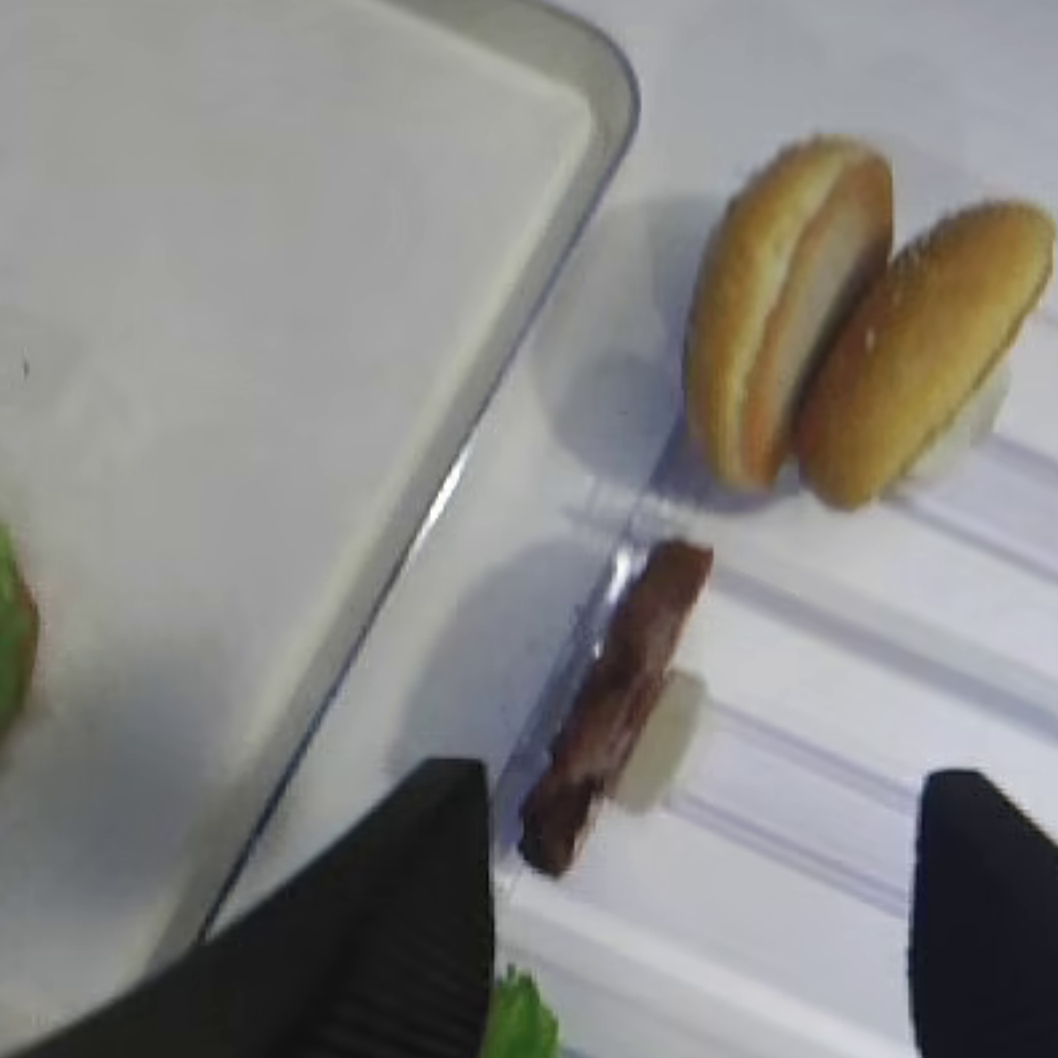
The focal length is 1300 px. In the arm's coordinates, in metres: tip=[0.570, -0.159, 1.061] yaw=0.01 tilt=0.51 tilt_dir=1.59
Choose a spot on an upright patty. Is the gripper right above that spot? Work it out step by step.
Upright patty: pixel (621, 698)
Spot straight below the gripper: (712, 769)
Gap right in the image ≈ -0.021 m
Gap up in the image ≈ 0.017 m
Image right, in the arm's axes = (cos(yaw), sin(yaw)) = (cos(0.01), sin(0.01)) = (1.000, 0.010)
Image up, in the arm's axes = (-sin(yaw), cos(yaw)) = (-0.010, 1.000)
Move = gap right · image right + gap up · image up = -0.021 · (1.000, 0.010) + 0.017 · (-0.010, 1.000) = (-0.021, 0.017) m
Target = tip + move = (0.570, -0.159) + (-0.021, 0.017) = (0.549, -0.142) m
Distance to move = √((-0.021)² + 0.017²) = 0.027 m
Lined up (within 0.02 m)? 0.027 ≥ 0.02, so no
